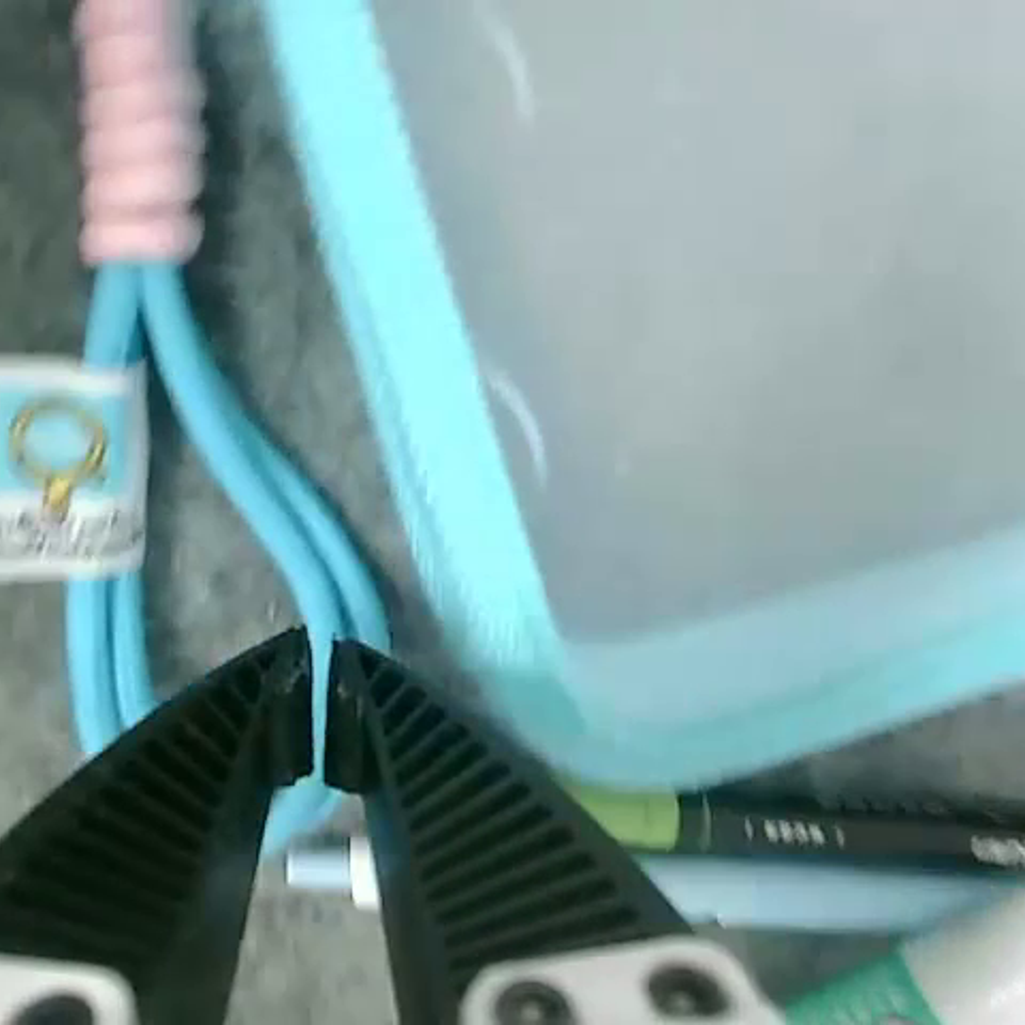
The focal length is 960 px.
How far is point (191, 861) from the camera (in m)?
0.091
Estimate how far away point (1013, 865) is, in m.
0.162
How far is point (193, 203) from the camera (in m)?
0.129
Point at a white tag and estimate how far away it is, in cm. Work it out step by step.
Position in the image: (41, 436)
Edge pixels: (34, 580), (45, 356)
Span in pixels = √((45 − 34)² + (580 − 356)²) = 224 px
Actual span ≈ 3.3 cm
Distance from the camera = focal length × actual span / span in pixels = 960 × 3.3 / 224 = 14.1 cm
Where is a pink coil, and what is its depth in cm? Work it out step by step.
Position in the image: (142, 86)
Edge pixels: (85, 132), (202, 129)
Span in pixels = √((202 − 85)² + (132 − 129)²) = 117 px
Actual span ≈ 1.5 cm
Distance from the camera = focal length × actual span / span in pixels = 960 × 1.5 / 117 = 12.3 cm
